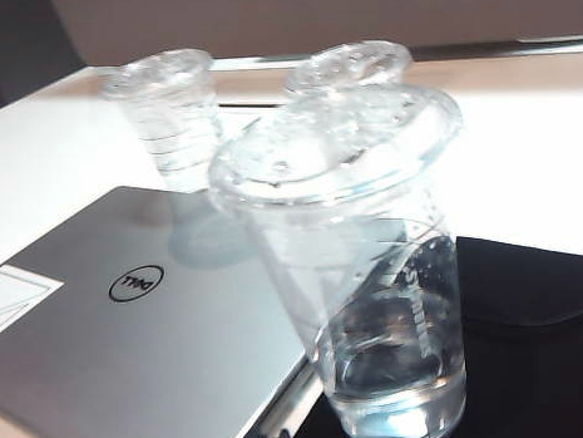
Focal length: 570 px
| the surface at (312, 187)-the surface at (218, 256) closer to camera | The surface at (312, 187). |
| the surface at (158, 354) observed depth | 13.5 inches. |
| true distance the surface at (519, 353) to the surface at (158, 354) | 8.0 inches. |
| the surface at (246, 267) depth | 15.5 inches. |
| viewer distance to the surface at (542, 200) | 15.6 inches. |
| the surface at (519, 353) camera depth | 11.2 inches. |
| the surface at (423, 72) camera depth | 26.9 inches. |
